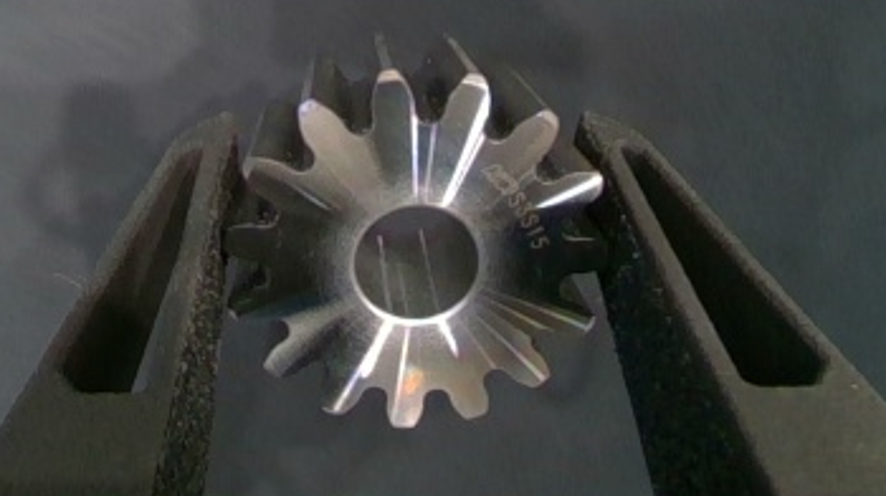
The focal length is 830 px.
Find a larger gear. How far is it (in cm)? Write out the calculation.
Position in the image: (380, 251)
Edge pixels: (397, 426), (425, 60)
Apparent span = sqrt((425 - 397)^2 + (426 - 60)^2) = 367 px
Real span: about 5.0 cm
Distance from the camera = focal length * real span / apparent span = 830 * 5.0 / 367 = 11.3 cm
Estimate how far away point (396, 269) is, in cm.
10.5
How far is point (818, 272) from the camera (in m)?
0.218
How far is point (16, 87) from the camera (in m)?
0.182
